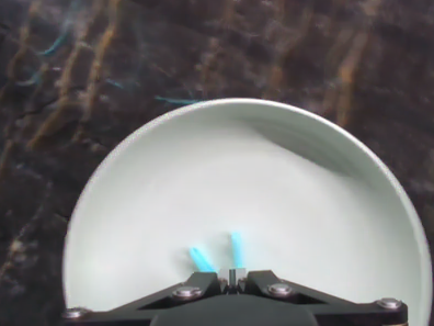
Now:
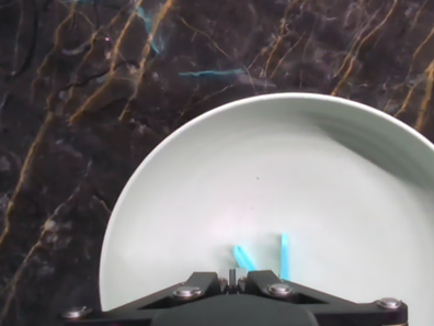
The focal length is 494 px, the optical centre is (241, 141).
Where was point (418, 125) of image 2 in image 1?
[341, 121]
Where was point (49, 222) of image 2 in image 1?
[16, 243]
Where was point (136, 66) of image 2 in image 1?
[84, 91]
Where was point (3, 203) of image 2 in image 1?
out of view
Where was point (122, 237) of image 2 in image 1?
[82, 247]
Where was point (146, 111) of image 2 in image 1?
[98, 131]
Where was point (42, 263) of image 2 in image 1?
[13, 283]
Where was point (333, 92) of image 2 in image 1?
[264, 97]
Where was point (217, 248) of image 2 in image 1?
[175, 252]
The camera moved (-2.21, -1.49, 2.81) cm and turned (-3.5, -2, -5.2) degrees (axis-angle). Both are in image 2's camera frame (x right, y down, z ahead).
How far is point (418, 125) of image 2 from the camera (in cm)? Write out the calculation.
Same point in image 1: (341, 121)
Lens distortion: small
Corrected for the turn = (341, 121) rotated by (3.5, 2, 5.2) degrees = (362, 100)
Parallax in x = 362 − 418 = -56 px
Pixels from centre = 362 − 241 = 121 px
Depth = (focal length × move right − pixels from centre × move ahead) ÷ parallax = (494 × (-2.21) − 121 × 2.81) ÷ (-56) = (-1091.74 − 340.01) ÷ (-56) = -1431.75 ÷ (-56) = 25.6 cm
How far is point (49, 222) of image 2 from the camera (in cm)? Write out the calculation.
Same point in image 1: (16, 243)
Lens distortion: small
Corrected for the turn = (16, 243) rotated by (3.5, 2, 5.2) degrees = (32, 191)
Parallax in y = 191 − 222 = -31 px
Pixels from centre = 191 − 141 = 50 px
Depth = (focal length × move down − pixels from centre × move ahead) ÷ parallax = (494 × (-1.49) − 50 × 2.81) ÷ (-31) = (-736.06 − 140.5) ÷ (-31) = -876.56 ÷ (-31) = 28.3 cm
